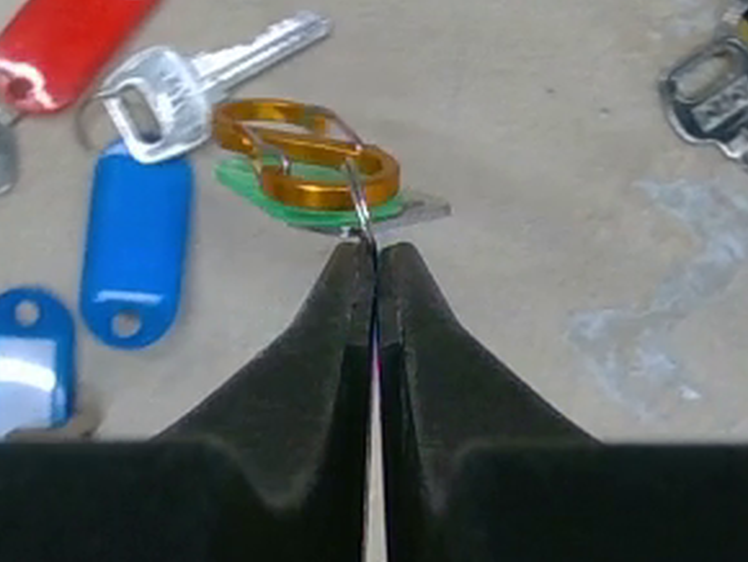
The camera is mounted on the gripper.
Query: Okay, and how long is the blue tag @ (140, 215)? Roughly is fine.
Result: It's 41 mm long.
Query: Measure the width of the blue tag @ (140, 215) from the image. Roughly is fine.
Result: That'd be about 23 mm.
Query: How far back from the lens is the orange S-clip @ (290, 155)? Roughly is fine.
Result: It's roughly 162 mm from the lens.
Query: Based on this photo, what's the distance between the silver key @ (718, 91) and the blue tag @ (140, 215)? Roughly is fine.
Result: 137 mm
